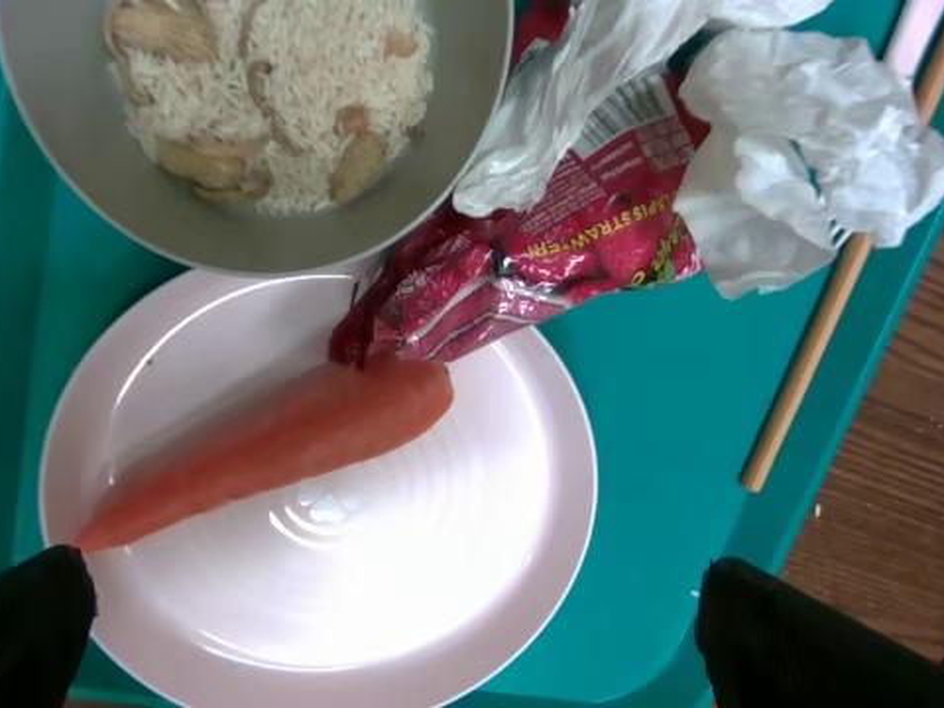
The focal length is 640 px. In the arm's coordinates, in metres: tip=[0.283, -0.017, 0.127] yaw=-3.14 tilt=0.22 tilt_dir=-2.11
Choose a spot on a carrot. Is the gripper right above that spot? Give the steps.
Carrot: pixel (349, 413)
Spot straight below the gripper: (355, 379)
Error right in the image ≈ -0.002 m
Error up in the image ≈ -0.011 m
Image right, in the arm's axes = (cos(yaw), sin(yaw)) = (cos(-3.14), sin(-3.14)) = (-1.000, -0.002)
Image up, in the arm's axes = (-sin(yaw), cos(yaw)) = (0.002, -1.000)
Move = error right × image right + error up × image up = -0.002 × (-1.000, -0.002) + (-0.011) × (0.002, -1.000) = (0.002, 0.011) m
Target = tip + move = (0.283, -0.017) + (0.002, 0.011) = (0.285, -0.006) m
Length of the move = √(0.002² + 0.011²) = 0.011 m
Lined up (within 0.02 m)? 0.011 < 0.02, so yes
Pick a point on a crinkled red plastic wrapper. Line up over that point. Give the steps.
Crinkled red plastic wrapper: pixel (480, 276)
Spot straight below the gripper: (355, 379)
Error right in the image ≈ 0.032 m
Error up in the image ≈ 0.033 m
Image right, in the arm's axes = (cos(yaw), sin(yaw)) = (cos(-3.14), sin(-3.14)) = (-1.000, -0.002)
Image up, in the arm's axes = (-sin(yaw), cos(yaw)) = (0.002, -1.000)
Move = error right × image right + error up × image up = 0.032 × (-1.000, -0.002) + 0.033 × (0.002, -1.000) = (-0.032, -0.033) m
Target = tip + move = (0.283, -0.017) + (-0.032, -0.033) = (0.251, -0.050) m
Length of the move = √((-0.032)² + (-0.033)²) = 0.046 m
Lined up to begin with (within 0.02 m)? 0.046 ≥ 0.02, so no
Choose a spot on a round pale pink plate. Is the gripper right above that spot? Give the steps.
Round pale pink plate: pixel (353, 590)
Spot straight below the gripper: (355, 379)
Error right in the image ≈ 0.000 m
Error up in the image ≈ -0.095 m
Image right, in the arm's axes = (cos(yaw), sin(yaw)) = (cos(-3.14), sin(-3.14)) = (-1.000, -0.002)
Image up, in the arm's axes = (-sin(yaw), cos(yaw)) = (0.002, -1.000)
Move = error right × image right + error up × image up = 0.000 × (-1.000, -0.002) + (-0.095) × (0.002, -1.000) = (0.000, 0.095) m
Target = tip + move = (0.283, -0.017) + (0.000, 0.095) = (0.283, 0.078) m
Length of the move = √(0.000² + 0.095²) = 0.095 m
Lined up (within 0.02 m)? 0.095 ≥ 0.02, so no
